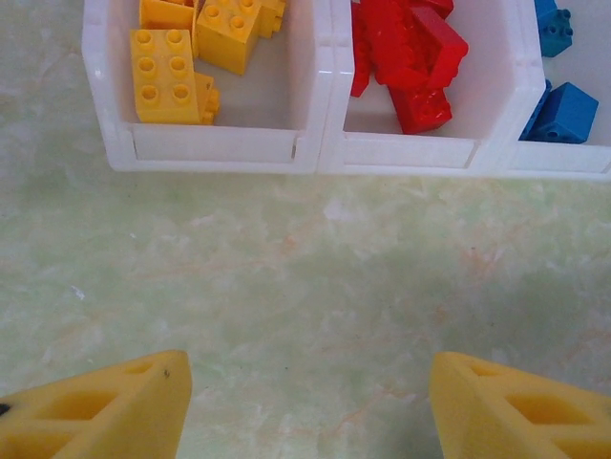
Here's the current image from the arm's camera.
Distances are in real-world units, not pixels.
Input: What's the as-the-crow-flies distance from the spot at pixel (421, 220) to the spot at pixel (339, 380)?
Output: 12.9 cm
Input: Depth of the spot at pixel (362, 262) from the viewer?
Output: 26.5 cm
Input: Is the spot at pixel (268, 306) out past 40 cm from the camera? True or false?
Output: False
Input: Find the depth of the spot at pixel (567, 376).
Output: 28.6 cm
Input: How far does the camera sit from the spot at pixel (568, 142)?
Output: 28.9 cm
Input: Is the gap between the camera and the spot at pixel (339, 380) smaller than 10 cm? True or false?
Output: False
